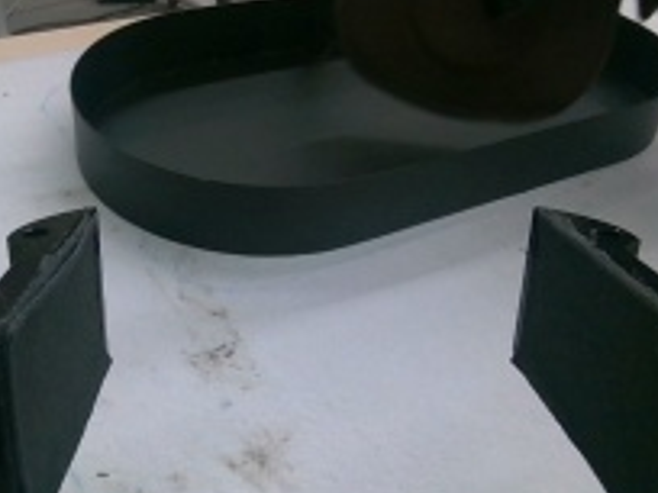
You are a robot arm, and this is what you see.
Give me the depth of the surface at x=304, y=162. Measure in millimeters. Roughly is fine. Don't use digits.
two hundred ninety-eight millimetres
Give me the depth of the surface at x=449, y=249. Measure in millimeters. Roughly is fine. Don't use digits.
two hundred sixty-four millimetres
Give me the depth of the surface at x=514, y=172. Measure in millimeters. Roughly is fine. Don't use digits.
two hundred eighty-eight millimetres
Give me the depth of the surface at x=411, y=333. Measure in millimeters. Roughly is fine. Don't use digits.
two hundred twenty-eight millimetres
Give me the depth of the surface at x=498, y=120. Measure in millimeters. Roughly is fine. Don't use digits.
two hundred ninety-nine millimetres
